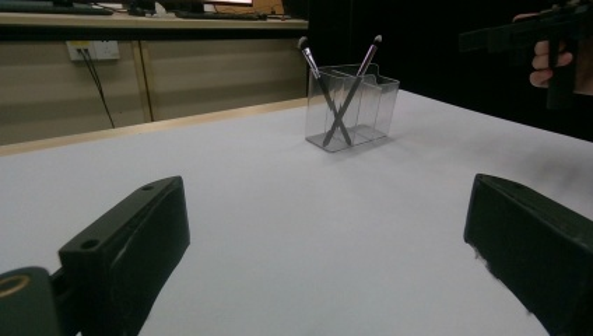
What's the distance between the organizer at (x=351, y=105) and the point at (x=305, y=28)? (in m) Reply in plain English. The distance separating the organizer at (x=351, y=105) and the point at (x=305, y=28) is roughly 1.181 m.
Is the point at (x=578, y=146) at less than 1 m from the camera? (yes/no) yes
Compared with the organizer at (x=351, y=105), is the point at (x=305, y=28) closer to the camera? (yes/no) no
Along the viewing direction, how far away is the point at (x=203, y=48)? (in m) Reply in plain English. As far as I can tell, the point at (x=203, y=48) is 1.463 m from the camera.
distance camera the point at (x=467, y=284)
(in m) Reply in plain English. The distance between the camera and the point at (x=467, y=284) comes out to 0.225 m.
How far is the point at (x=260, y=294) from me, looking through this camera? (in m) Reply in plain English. Measured from the camera, the point at (x=260, y=294) is 0.207 m away.
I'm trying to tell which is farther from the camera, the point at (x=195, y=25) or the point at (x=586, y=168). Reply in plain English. When the point at (x=195, y=25) and the point at (x=586, y=168) are compared by camera distance, the farther is the point at (x=195, y=25).
